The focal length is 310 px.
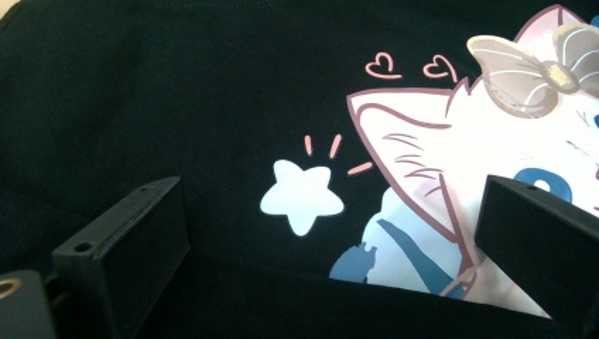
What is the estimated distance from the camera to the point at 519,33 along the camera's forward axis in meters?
0.125

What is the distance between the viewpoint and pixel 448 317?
80 mm

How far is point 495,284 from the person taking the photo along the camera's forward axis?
84 mm

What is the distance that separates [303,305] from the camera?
80mm

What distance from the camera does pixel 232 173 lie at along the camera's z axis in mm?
94

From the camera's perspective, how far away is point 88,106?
0.098 meters

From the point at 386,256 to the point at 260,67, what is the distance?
78 millimetres

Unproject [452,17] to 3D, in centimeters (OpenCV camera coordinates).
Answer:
(6.4, -6.4, 12.8)

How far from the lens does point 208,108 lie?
0.102 meters

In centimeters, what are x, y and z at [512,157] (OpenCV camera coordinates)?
(6.8, -0.4, 9.7)

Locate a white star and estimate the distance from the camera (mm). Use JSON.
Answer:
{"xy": [304, 198], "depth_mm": 92}

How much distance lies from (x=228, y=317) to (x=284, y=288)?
0.016 meters

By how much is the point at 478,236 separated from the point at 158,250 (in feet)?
0.281

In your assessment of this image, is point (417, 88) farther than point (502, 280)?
Yes

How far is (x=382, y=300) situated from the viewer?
0.267 ft

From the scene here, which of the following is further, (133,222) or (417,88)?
(417,88)

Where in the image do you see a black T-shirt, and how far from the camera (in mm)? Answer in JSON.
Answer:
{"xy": [175, 92], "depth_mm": 104}

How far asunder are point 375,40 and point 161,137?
0.088m

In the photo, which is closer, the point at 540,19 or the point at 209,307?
the point at 209,307
